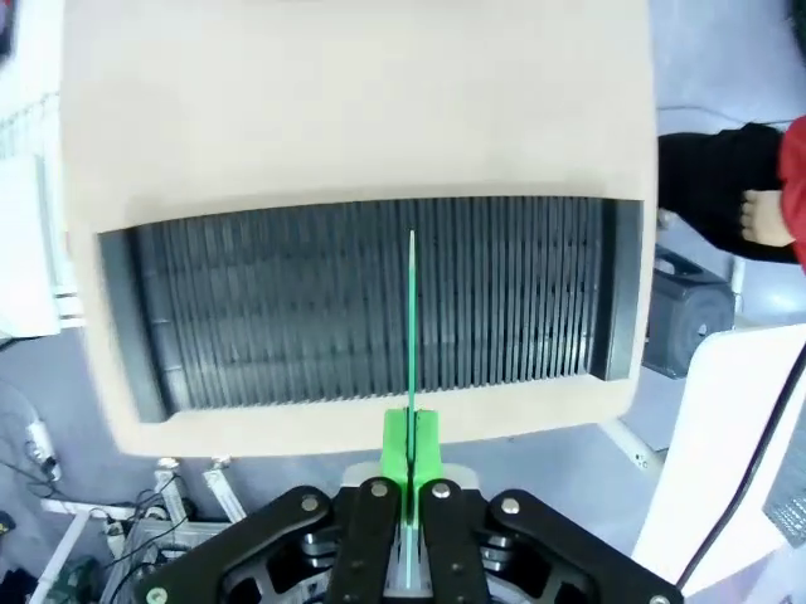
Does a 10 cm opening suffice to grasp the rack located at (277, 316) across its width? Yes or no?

No

